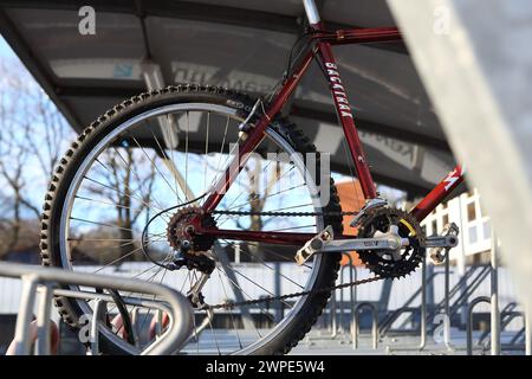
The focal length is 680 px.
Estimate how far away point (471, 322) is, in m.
3.55
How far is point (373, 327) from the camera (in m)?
5.03
